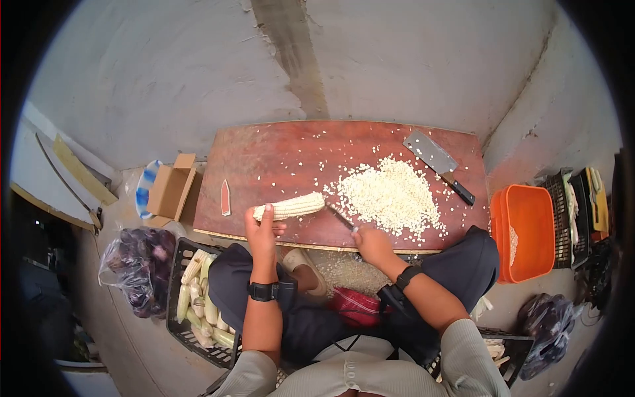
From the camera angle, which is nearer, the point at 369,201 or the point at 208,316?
the point at 369,201

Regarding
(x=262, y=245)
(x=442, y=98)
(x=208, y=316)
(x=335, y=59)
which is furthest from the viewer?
(x=208, y=316)

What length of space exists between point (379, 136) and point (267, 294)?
20.81 inches

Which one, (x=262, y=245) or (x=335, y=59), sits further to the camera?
(x=335, y=59)

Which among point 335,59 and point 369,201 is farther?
point 369,201

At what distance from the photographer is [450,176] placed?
20.15 inches

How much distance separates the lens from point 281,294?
34.6 centimetres

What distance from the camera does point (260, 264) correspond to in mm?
347

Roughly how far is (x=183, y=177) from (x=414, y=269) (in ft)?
3.212

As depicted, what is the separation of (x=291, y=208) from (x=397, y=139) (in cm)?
39.7

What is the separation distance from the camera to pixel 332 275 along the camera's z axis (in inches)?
29.86

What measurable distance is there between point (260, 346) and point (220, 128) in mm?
748

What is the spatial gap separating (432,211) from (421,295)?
0.871 feet

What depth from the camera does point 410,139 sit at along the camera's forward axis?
0.567 meters

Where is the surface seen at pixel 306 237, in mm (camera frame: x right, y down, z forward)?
(-30, 101, 543)

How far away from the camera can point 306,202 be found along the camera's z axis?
1.402ft

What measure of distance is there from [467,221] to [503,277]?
22.0 cm

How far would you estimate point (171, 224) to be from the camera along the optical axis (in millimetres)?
916

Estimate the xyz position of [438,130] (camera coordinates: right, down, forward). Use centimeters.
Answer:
(40.7, -23.2, 56.4)

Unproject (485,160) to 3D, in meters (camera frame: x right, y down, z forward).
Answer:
(0.671, -0.156, 0.588)

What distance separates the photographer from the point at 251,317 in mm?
332

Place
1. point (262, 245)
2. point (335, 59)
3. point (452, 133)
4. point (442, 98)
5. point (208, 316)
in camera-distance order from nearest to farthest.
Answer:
point (262, 245) < point (335, 59) < point (442, 98) < point (452, 133) < point (208, 316)

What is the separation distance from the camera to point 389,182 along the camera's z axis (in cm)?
53.1
